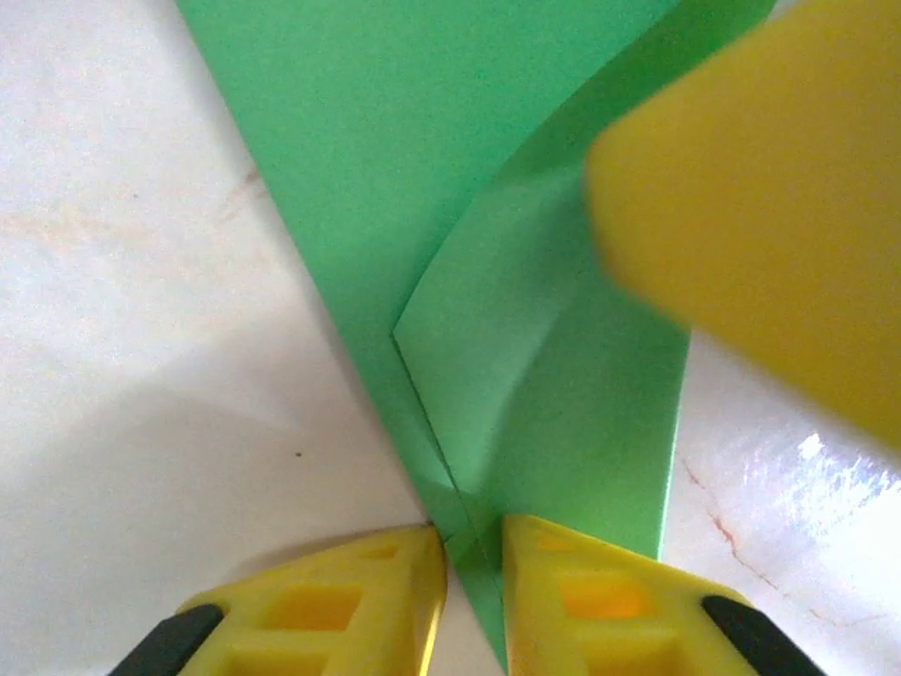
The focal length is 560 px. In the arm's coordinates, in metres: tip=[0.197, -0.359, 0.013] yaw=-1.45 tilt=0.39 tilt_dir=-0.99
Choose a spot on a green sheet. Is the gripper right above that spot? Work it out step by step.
Green sheet: pixel (380, 111)
Spot straight below the gripper: (460, 543)
Offset right in the image ≈ -0.012 m
Offset up in the image ≈ 0.067 m
Image right, in the arm's axes = (cos(yaw), sin(yaw)) = (cos(-1.45), sin(-1.45)) = (0.121, -0.993)
Image up, in the arm's axes = (-sin(yaw), cos(yaw)) = (0.993, 0.121)
Move = offset right × image right + offset up × image up = -0.012 × (0.121, -0.993) + 0.067 × (0.993, 0.121) = (0.065, 0.020) m
New position = tip + move = (0.197, -0.359) + (0.065, 0.020) = (0.262, -0.339) m
Distance to move = √(0.065² + 0.020²) = 0.068 m
Lined up (within 0.02 m)? 0.068 ≥ 0.02, so no
